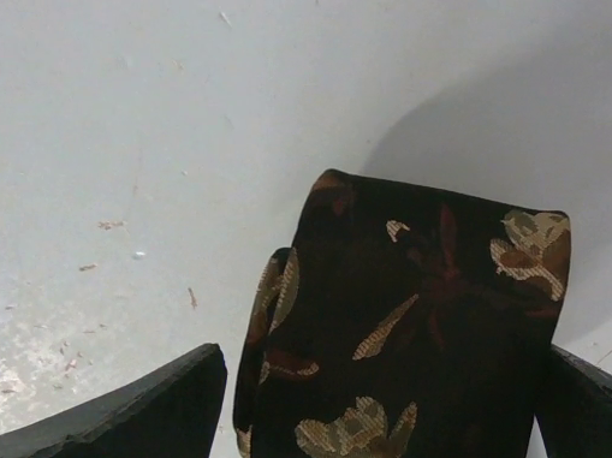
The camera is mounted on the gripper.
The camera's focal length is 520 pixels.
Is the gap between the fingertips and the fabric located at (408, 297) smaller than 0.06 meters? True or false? True.
